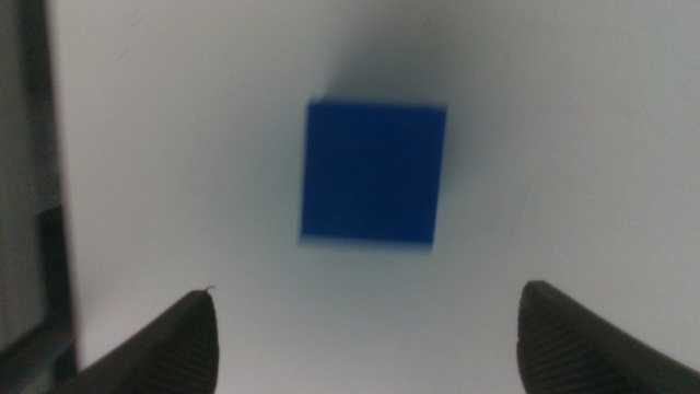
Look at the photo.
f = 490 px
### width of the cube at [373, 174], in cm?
4.8 centimetres

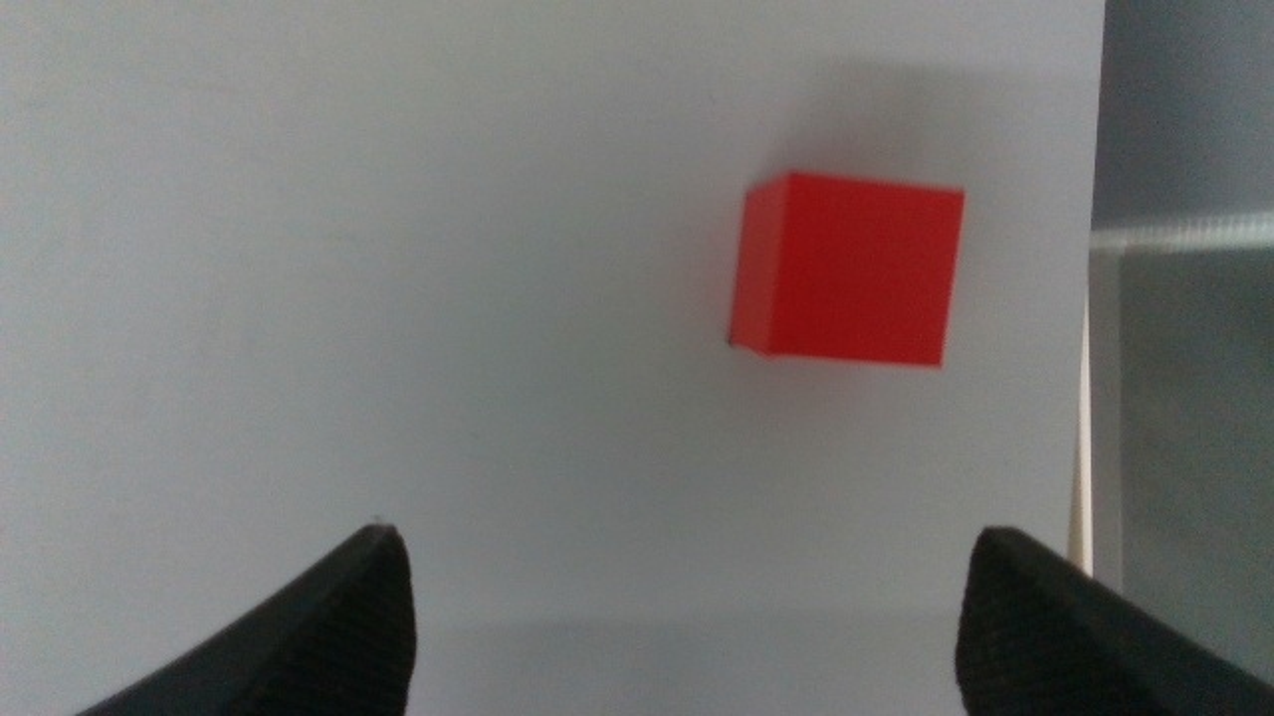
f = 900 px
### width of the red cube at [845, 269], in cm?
6.5 centimetres

